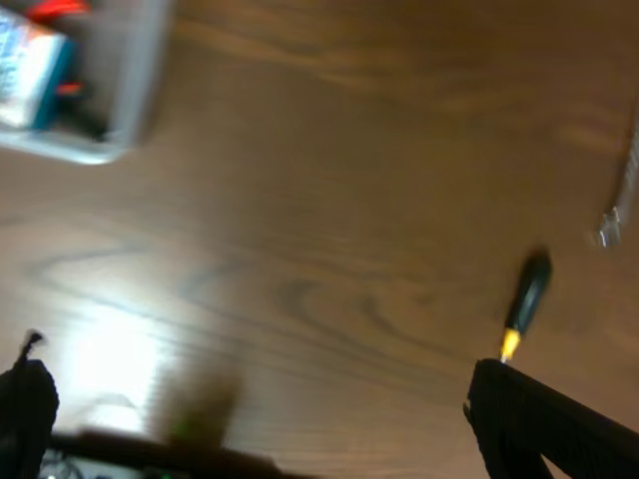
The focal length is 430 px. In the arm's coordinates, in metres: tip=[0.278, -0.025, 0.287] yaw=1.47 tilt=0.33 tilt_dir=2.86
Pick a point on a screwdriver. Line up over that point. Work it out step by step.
Screwdriver: pixel (535, 274)
Spot straight below the gripper: (239, 241)
Error right in the picture ≈ 0.272 m
Error up in the picture ≈ -0.029 m
Picture right, in the arm's axes = (cos(yaw), sin(yaw)) = (cos(1.47), sin(1.47)) = (0.101, 0.995)
Picture up, in the arm's axes = (-sin(yaw), cos(yaw)) = (-0.995, 0.101)
Move = error right × picture right + error up × picture up = 0.272 × (0.101, 0.995) + (-0.029) × (-0.995, 0.101) = (0.056, 0.268) m
Target = tip + move = (0.278, -0.025) + (0.056, 0.268) = (0.334, 0.243) m
Distance to move = √(0.056² + 0.268²) = 0.274 m
Lined up already (within 0.02 m)? 0.274 ≥ 0.02, so no
